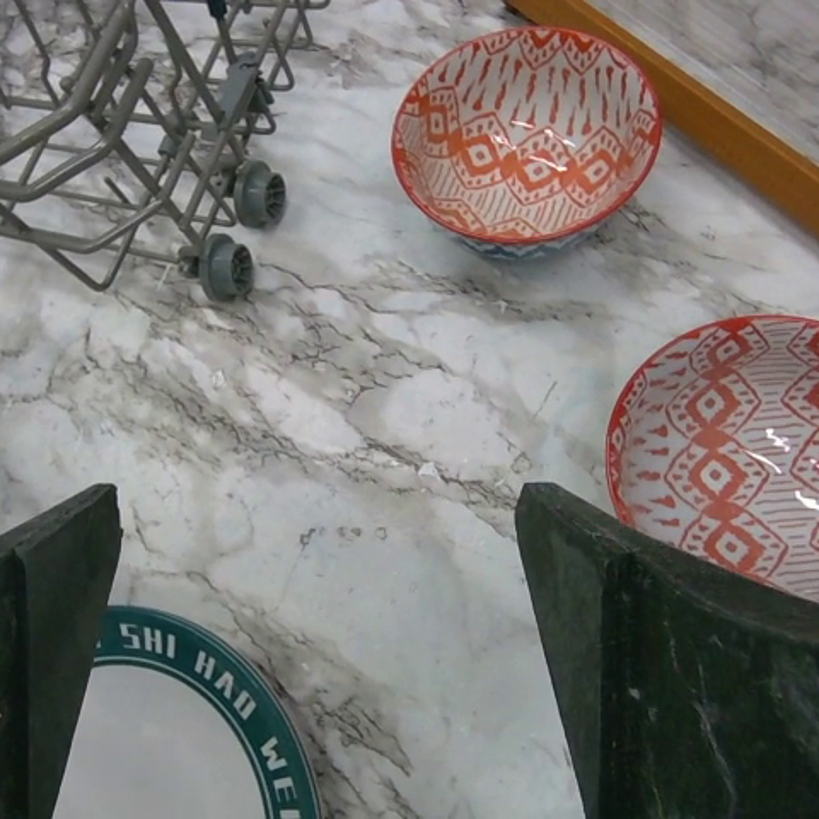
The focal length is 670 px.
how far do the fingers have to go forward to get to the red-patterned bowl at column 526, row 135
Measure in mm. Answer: around 250 mm
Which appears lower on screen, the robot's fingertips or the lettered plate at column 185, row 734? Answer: the lettered plate at column 185, row 734
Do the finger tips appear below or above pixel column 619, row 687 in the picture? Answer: above
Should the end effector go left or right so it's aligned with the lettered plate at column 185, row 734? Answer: left
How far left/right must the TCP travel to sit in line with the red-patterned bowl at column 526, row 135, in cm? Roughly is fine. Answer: 10 cm to the right
